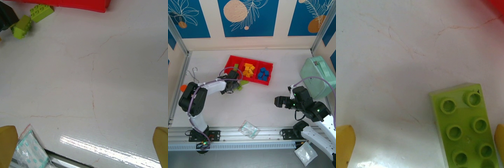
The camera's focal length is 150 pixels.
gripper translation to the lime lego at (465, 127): Right 0.025 metres, up 0.006 metres and back 0.001 metres.
